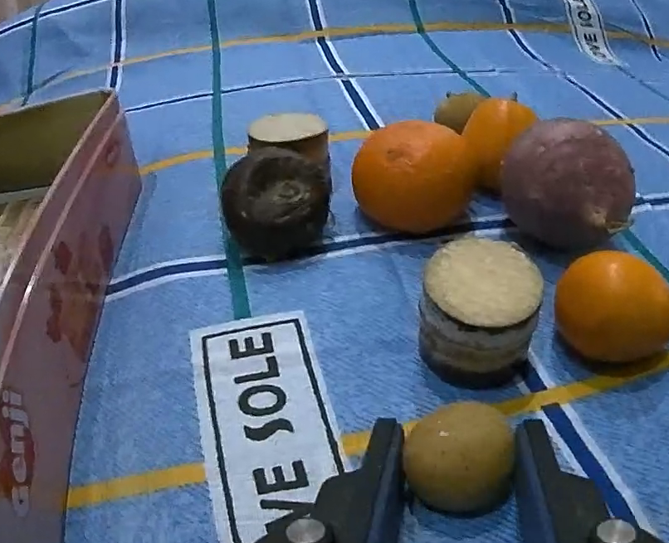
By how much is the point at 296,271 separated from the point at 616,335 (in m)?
0.106

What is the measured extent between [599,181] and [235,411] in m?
0.134

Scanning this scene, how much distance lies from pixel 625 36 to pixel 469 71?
202 millimetres

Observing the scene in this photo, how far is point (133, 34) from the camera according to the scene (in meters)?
0.349

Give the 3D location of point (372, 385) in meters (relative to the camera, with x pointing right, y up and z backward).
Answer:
(0.010, -0.032, -0.140)

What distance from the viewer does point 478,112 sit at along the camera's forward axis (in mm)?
202

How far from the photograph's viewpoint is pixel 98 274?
0.559ft

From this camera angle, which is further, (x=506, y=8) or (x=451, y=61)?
(x=506, y=8)

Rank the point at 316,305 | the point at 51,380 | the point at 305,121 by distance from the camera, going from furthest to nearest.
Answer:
the point at 305,121
the point at 316,305
the point at 51,380

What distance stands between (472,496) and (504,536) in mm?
17

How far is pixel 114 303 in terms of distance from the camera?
0.172 m

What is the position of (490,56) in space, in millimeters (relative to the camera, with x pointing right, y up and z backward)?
(107, 159, -337)

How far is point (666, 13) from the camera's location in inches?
15.21

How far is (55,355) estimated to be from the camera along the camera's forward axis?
13.2 centimetres

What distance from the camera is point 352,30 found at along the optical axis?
35.8 cm

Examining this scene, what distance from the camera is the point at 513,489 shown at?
0.110 metres

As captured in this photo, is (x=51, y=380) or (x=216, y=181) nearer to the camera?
(x=51, y=380)

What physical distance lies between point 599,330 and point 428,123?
0.328 ft

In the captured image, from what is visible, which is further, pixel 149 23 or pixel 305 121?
pixel 149 23

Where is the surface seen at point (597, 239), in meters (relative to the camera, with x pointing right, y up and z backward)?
(0.089, 0.012, -0.158)

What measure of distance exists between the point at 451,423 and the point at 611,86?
312 mm

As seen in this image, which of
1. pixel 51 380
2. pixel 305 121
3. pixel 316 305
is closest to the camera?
pixel 51 380

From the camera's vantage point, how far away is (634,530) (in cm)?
6.5
